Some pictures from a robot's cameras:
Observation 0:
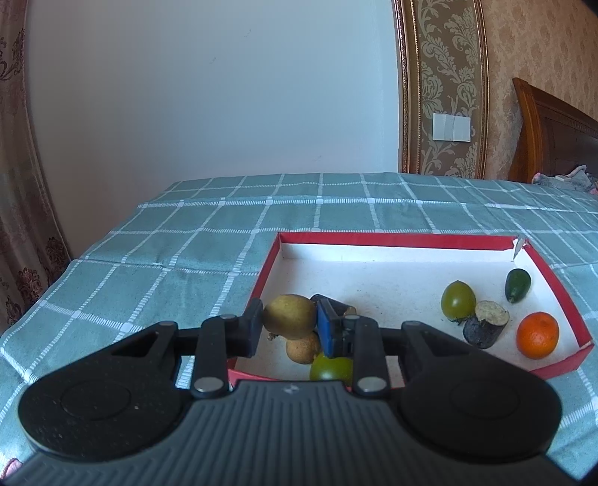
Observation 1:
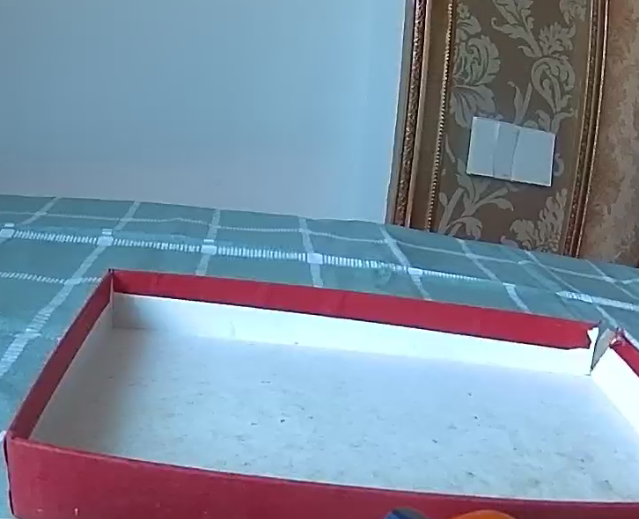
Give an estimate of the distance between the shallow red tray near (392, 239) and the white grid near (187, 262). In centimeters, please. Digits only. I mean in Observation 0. 25.1
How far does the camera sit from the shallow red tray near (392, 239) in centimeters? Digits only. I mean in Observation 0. 30.0
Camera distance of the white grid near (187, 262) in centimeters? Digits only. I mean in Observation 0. 33.7
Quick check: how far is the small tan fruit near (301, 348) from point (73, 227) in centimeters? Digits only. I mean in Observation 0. 101.2
